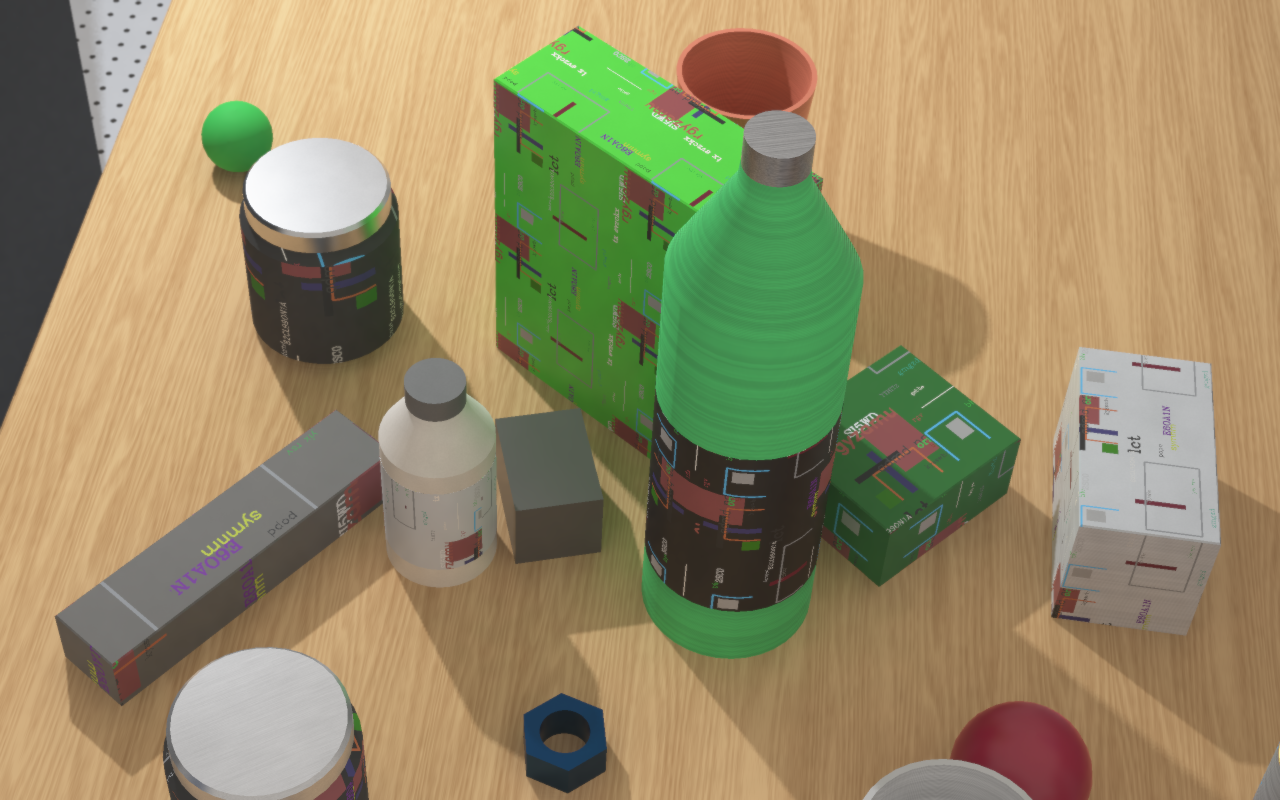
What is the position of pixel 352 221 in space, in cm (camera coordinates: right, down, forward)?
(-15.2, -9.5, 115.7)

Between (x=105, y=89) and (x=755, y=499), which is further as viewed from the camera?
(x=105, y=89)

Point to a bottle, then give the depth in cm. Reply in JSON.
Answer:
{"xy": [438, 478], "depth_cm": 106.0}

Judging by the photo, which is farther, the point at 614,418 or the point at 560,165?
the point at 614,418

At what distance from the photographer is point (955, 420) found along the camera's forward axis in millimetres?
1154

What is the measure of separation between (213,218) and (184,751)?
1.525ft

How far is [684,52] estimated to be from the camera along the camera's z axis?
48.94 inches

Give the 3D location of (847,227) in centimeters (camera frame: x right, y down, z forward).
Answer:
(12.5, -10.4, 131.8)

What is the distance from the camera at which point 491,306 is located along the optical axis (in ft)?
4.137

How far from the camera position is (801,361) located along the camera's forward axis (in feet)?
3.093

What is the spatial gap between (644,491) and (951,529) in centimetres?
16.5

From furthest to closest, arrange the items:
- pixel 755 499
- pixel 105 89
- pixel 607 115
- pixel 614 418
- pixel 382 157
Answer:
pixel 105 89 > pixel 382 157 > pixel 614 418 > pixel 607 115 > pixel 755 499

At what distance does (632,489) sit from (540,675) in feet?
0.428

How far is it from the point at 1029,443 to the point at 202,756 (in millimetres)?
510

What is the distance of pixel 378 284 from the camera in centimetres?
119.3

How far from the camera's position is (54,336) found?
1231 millimetres

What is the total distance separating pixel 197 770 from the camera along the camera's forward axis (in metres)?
0.911

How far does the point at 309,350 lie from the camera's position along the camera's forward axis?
1.210 m
